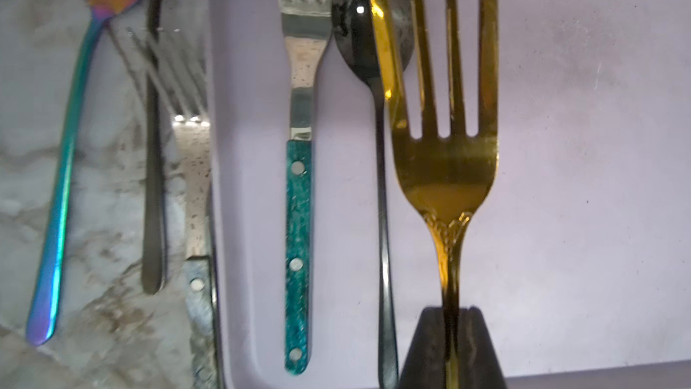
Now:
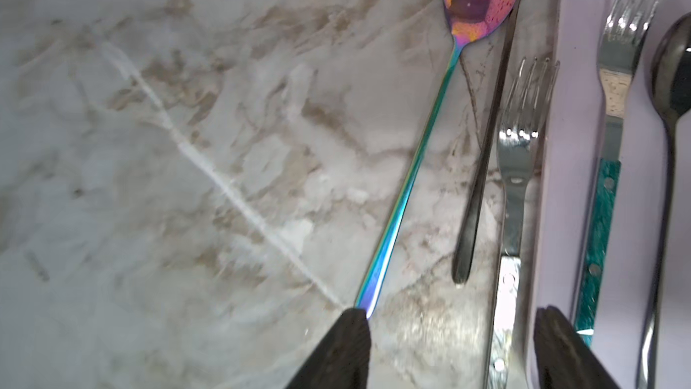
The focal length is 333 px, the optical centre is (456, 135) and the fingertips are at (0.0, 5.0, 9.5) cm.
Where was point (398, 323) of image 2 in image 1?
[91, 341]
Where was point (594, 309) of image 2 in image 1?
[306, 308]
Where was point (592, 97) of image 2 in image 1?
[281, 68]
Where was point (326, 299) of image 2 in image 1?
out of view
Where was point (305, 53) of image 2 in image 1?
out of view
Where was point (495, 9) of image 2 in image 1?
out of view
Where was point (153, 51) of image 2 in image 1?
out of view
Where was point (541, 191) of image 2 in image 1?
[229, 183]
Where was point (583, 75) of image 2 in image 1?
[269, 43]
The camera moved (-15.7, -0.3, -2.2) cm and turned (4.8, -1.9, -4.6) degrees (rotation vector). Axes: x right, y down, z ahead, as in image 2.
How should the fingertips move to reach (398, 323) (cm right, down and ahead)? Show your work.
Same point in image 1: (91, 341)
Lens distortion: small
Corrected for the turn = (91, 341) rotated by (-4.8, 1.9, 4.6) degrees = (80, 342)
Shift in x = 80 - 398 = -318 px
Pixels from centre = 80 - 456 = -376 px
Depth = (focal length × move right - pixels from centre × move ahead) / shift = (333 × (-15.7) - (-376) × (-2.2)) / (-318) = (-5228.1 - 827.2) / (-318) = -6055.3 / (-318) = 19.0 cm
Right of the camera ≈ -3.3 cm
Down from the camera ≈ 10.0 cm
From the fingertips = (right, down, depth) - fingertips = (-3.3, 10.0, 19.0) - (0.0, 5.0, 9.5) = (-3.3, 5.0, 9.5) cm
If I closed now, would that point be between the fingertips? no
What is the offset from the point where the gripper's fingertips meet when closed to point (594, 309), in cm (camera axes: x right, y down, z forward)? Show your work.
Same point in image 1: (306, 308)
Lens distortion: small
Corrected for the turn = (306, 308) rotated by (-4.8, 1.9, 4.6) degrees = (298, 329)
Shift in x = 298 - 594 = -296 px
Pixels from centre = 298 - 456 = -158 px
Depth = (focal length × move right - pixels from centre × move ahead) / shift = (333 × (-15.7) - (-158) × (-2.2)) / (-296) = (-5228.1 - 347.6) / (-296) = -5575.7 / (-296) = 18.8 cm
Right of the camera ≈ 7.9 cm
Down from the camera ≈ 9.2 cm
From the fingertips = (right, down, depth) - fingertips = (7.9, 9.2, 18.8) - (0.0, 5.0, 9.5) = (7.9, 4.2, 9.3) cm
If I closed now, would that point be between the fingertips? no
